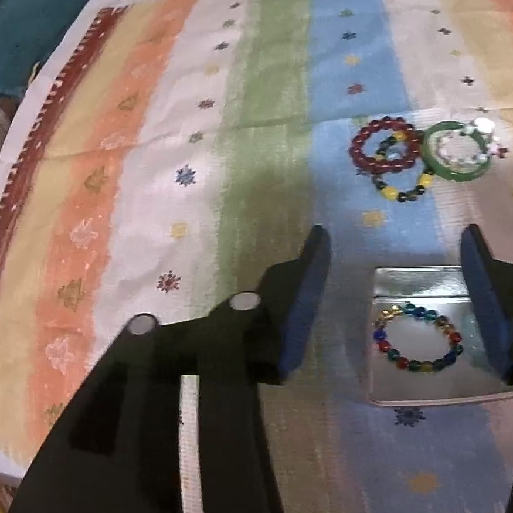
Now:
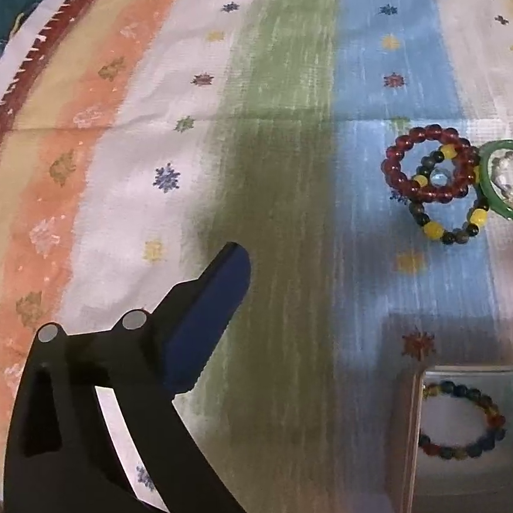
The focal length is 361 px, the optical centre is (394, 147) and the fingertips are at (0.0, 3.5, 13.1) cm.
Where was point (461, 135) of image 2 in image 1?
[407, 122]
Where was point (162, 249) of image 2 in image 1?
[186, 228]
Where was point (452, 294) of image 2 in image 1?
[408, 238]
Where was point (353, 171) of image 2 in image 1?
[327, 157]
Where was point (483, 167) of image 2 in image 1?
[427, 144]
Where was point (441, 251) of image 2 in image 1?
[397, 207]
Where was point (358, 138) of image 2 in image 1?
[329, 133]
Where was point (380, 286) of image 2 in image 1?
[351, 237]
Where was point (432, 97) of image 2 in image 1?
[386, 97]
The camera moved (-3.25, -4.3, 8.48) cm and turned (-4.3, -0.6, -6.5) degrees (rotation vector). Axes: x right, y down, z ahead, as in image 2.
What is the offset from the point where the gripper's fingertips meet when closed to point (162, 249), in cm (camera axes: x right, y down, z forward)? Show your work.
Same point in image 1: (186, 228)
Lens distortion: too large to triangulate
Estimated depth ~ 21.4 cm
Right of the camera ~ -16.7 cm
Down from the camera ~ 7.4 cm
Offset = (right, down, depth) - fingertips = (-16.7, 7.4, 21.4) - (0.0, 3.5, 13.1) = (-16.7, 3.9, 8.3) cm
Between the fingers? no
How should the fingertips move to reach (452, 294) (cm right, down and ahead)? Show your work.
Same point in image 1: (408, 238)
Lens distortion: too large to triangulate
Estimated depth ~ 23.2 cm
Right of the camera ~ 4.0 cm
Down from the camera ~ 10.1 cm
Offset = (right, down, depth) - fingertips = (4.0, 10.1, 23.2) - (0.0, 3.5, 13.1) = (4.0, 6.6, 10.1) cm
Between the fingers? no
